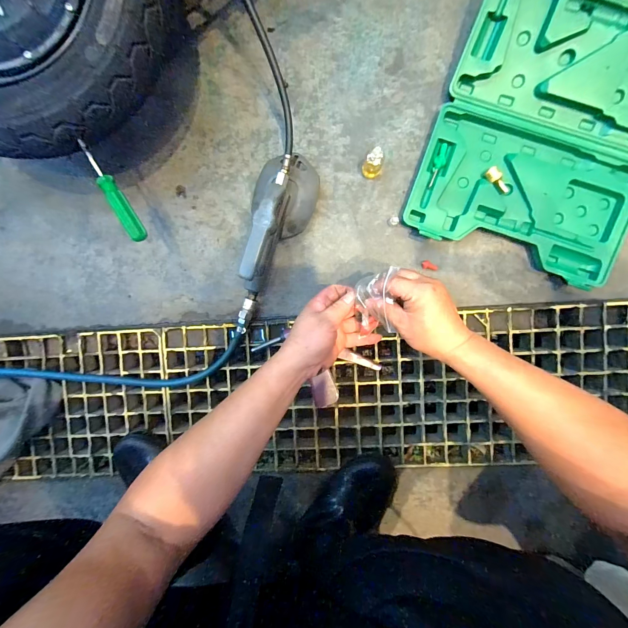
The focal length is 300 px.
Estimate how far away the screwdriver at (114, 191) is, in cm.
36.0
